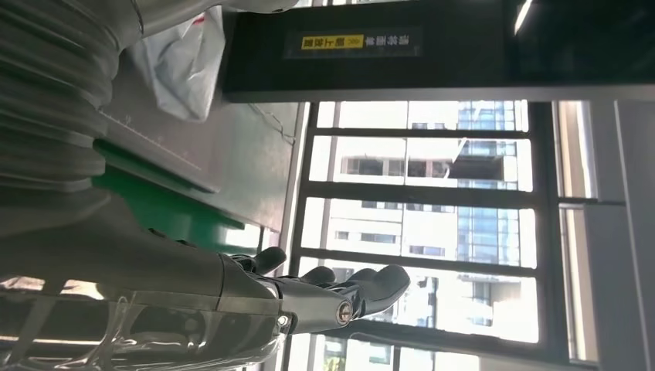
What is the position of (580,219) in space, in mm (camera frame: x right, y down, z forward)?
(933, 108, 1210)

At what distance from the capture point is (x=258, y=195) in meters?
0.508

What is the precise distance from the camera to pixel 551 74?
0.313 m

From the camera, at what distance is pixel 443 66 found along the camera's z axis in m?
0.339

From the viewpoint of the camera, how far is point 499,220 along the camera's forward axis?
130.5cm

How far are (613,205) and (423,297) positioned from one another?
73.4cm

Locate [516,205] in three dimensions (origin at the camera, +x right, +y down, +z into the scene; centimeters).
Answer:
(73.6, 6.3, 128.1)

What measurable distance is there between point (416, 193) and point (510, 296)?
522 millimetres

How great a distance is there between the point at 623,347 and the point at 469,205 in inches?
24.73

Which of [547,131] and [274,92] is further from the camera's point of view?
[547,131]

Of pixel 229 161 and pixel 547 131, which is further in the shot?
pixel 547 131

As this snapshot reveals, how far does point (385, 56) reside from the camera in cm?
35.4

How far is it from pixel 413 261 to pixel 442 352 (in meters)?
0.356

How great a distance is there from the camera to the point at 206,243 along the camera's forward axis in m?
0.461

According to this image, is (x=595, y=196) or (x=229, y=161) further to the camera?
(x=595, y=196)

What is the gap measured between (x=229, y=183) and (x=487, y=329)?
1228 mm

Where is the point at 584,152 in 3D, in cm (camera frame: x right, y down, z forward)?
(96.6, -13.9, 123.3)

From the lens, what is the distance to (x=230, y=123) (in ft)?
1.321

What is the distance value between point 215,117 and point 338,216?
1108mm

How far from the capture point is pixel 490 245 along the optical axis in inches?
51.07

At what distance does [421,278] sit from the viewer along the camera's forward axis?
1337 mm
